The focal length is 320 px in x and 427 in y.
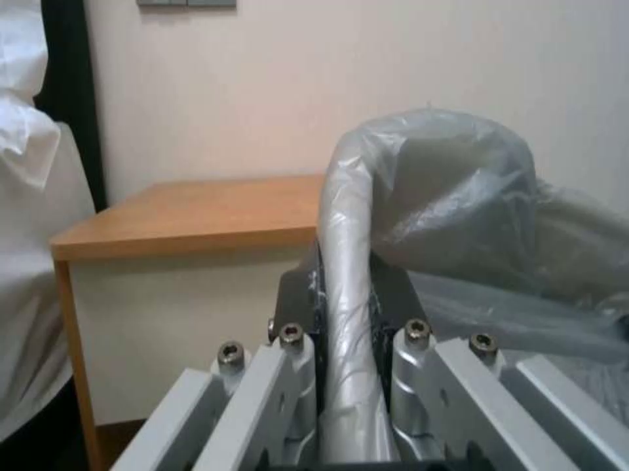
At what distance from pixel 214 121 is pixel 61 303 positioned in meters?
0.368

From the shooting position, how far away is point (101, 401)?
1.144 feet

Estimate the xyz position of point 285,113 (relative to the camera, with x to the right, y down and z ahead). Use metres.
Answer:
(-0.056, -0.191, 0.630)

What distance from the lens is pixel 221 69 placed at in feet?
1.929

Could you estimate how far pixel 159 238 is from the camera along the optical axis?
0.313 meters

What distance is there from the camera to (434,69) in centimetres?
66.8

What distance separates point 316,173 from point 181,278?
0.388 meters

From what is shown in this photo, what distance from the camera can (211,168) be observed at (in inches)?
24.61

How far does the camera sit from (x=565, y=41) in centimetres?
69.8

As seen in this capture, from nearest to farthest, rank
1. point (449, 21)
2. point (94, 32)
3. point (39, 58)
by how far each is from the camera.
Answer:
point (39, 58) → point (94, 32) → point (449, 21)

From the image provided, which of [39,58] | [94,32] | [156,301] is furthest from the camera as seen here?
[94,32]

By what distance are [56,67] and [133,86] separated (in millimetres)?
109

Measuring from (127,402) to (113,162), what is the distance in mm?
381

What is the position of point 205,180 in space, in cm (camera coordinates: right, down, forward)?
(-21.5, -9.1, 62.6)

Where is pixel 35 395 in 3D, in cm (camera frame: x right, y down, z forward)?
(-31.4, 13.0, 35.2)

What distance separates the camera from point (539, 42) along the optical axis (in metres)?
0.690

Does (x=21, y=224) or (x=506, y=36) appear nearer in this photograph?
(x=21, y=224)

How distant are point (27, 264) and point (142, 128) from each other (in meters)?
0.292

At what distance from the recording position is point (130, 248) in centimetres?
31.1

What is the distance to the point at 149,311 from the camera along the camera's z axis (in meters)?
0.338

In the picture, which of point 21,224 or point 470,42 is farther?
point 470,42

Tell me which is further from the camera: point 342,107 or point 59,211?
point 342,107

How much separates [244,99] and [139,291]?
37.2 cm
